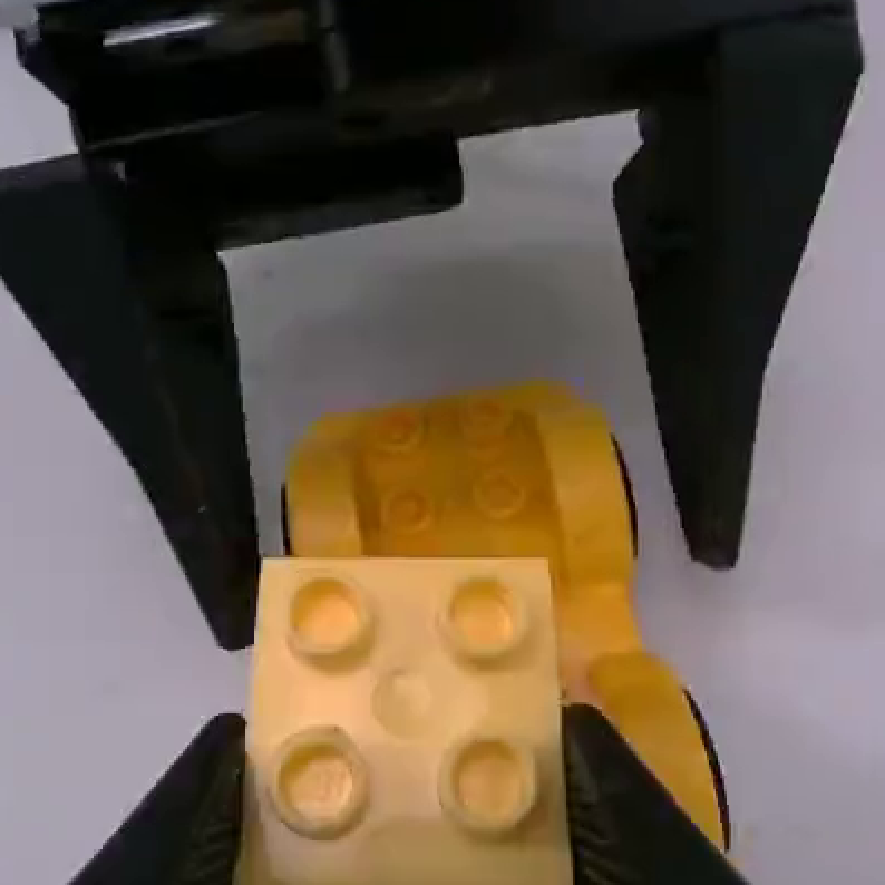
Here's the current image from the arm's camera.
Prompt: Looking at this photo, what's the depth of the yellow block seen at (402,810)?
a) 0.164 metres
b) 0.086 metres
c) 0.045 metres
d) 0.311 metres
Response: b

